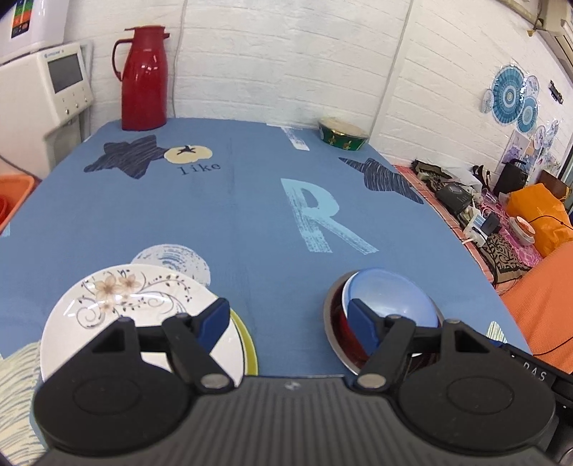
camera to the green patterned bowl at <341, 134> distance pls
70.4 cm
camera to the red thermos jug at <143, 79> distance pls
51.5 cm
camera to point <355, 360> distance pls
22.0 cm
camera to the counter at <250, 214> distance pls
40.2 cm
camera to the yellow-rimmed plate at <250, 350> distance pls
22.0 cm
